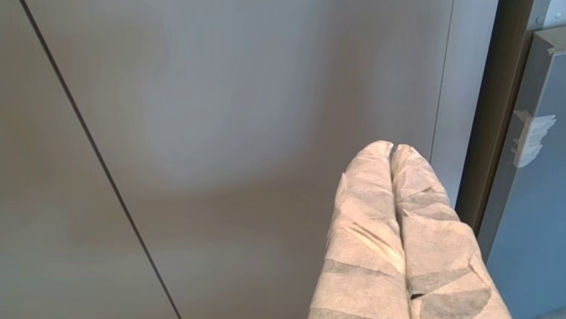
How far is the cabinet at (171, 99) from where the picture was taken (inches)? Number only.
22.4
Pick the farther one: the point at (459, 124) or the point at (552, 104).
point at (459, 124)
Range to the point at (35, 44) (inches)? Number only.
19.5
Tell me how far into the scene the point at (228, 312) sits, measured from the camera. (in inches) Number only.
35.1
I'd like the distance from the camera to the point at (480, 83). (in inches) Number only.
26.8
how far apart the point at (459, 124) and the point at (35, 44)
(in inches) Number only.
22.1
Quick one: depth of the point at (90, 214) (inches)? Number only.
25.6
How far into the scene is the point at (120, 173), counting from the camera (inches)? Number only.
24.3
